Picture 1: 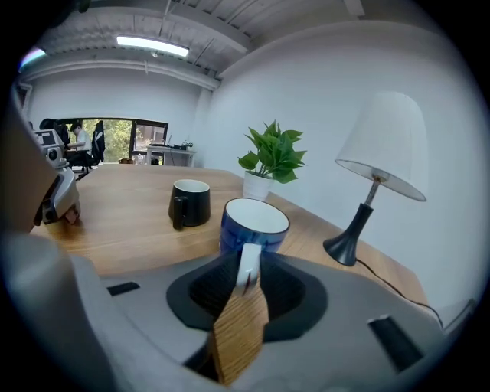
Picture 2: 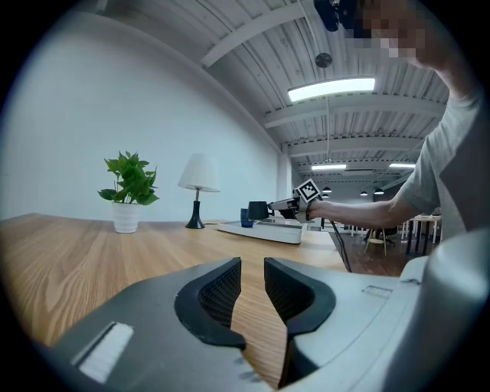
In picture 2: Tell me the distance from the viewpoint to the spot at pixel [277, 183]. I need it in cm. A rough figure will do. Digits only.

275

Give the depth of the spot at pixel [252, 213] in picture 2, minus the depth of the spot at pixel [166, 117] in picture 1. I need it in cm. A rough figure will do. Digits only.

-186

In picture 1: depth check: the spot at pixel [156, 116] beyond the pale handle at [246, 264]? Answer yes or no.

Yes

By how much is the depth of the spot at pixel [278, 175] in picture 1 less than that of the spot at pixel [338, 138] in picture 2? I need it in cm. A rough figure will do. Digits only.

167

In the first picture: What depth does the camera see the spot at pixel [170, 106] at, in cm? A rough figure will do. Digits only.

215

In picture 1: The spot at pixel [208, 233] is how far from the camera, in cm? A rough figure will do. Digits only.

21

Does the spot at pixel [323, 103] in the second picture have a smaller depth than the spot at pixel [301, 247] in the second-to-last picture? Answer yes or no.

No

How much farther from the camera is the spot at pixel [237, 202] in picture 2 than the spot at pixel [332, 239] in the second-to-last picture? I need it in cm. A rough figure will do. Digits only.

127

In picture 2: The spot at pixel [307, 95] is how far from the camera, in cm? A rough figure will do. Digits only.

113

